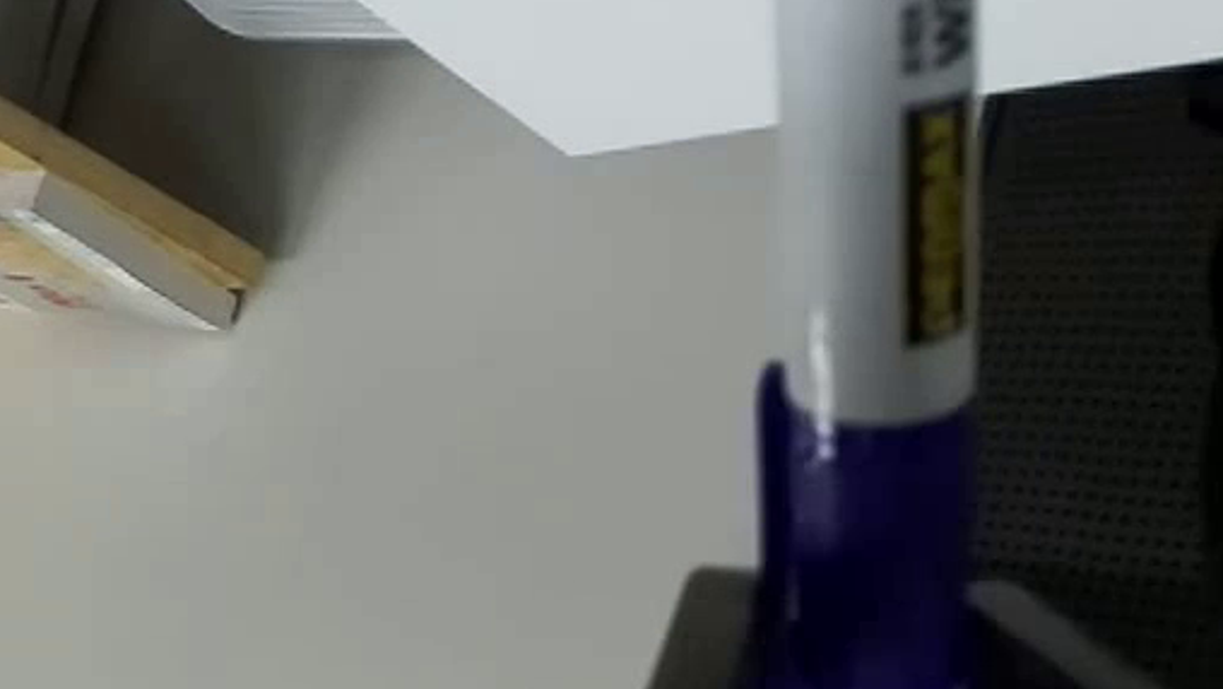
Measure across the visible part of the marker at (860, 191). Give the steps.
Physical size ≈ 1.6 cm
Edges: (780, 191), (980, 193)
Size in pixels = sqrt((980 - 780)^2 + (193 - 191)^2) = 200 px
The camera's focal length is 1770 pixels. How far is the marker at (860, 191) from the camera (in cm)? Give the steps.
Depth = focal length * physical size / size in pixels = 1770 * 1.6 / 200 = 14.2 cm
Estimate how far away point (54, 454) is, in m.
1.531
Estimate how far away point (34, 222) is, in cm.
127.9
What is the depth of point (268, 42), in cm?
155.2
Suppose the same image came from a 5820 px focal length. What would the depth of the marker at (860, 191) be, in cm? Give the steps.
Depth = focal length * physical size / size in pixels = 5820 * 1.6 / 200 = 46.6 cm
